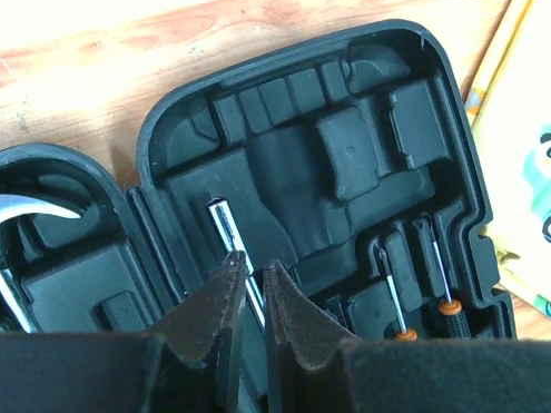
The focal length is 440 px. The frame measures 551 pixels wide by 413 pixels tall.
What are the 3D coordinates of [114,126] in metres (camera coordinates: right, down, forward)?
(-0.069, -0.034, 0.181)

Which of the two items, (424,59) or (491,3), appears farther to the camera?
(491,3)

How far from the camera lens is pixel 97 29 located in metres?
0.17

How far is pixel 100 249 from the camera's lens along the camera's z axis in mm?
163

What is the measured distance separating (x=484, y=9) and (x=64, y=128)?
0.22 m

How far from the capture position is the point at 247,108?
0.19 metres

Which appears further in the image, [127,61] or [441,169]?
[441,169]

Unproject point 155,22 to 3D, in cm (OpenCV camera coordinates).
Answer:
(-5.1, -7.8, 18.1)

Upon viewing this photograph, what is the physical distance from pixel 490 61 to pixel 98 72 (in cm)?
19.8

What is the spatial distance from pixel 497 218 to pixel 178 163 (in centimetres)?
18.0

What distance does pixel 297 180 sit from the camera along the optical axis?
20.1 centimetres

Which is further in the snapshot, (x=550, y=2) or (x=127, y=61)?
(x=550, y=2)

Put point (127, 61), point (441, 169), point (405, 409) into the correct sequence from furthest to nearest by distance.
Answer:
point (441, 169)
point (127, 61)
point (405, 409)

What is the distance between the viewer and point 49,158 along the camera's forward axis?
14.6 centimetres

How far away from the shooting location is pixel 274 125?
0.20 metres

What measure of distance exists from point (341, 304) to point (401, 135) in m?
0.08

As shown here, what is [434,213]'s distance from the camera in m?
0.22

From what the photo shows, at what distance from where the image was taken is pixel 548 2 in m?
0.24

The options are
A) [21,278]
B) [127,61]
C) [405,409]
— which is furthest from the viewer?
[127,61]

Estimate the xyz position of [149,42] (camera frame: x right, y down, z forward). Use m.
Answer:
(-0.053, -0.069, 0.182)

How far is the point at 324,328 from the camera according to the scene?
0.276 feet

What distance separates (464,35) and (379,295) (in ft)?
0.48

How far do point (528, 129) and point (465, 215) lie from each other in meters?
0.07
